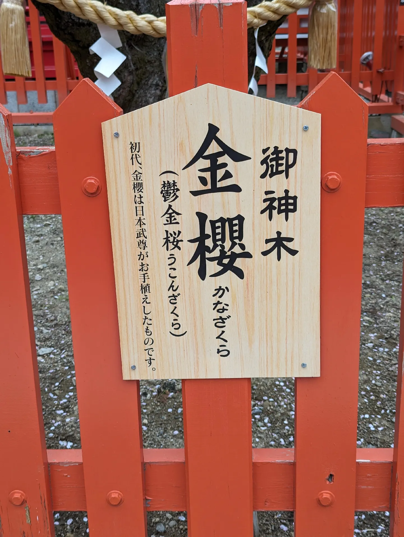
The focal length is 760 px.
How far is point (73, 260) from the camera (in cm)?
120.0
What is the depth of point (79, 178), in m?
1.17
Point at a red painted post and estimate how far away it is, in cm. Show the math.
Pixel: (336, 321)
Edge pixels: (323, 534), (346, 86)
Apparent size = sqrt((346 - 323)^2 + (534 - 86)^2) = 449 px
Physical size: about 71.2 cm
Distance from the camera = focal length * physical size / apparent size = 760 * 71.2 / 449 = 120.5 cm
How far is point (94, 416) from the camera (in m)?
1.25
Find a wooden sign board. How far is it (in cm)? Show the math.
Pixel: (216, 237)
Edge pixels: (208, 84), (225, 376)
Apparent size = sqrt((225 - 208)^2 + (376 - 84)^2) = 292 px
Physical size: about 44.9 cm
Distance from the camera = focal length * physical size / apparent size = 760 * 44.9 / 292 = 116.9 cm
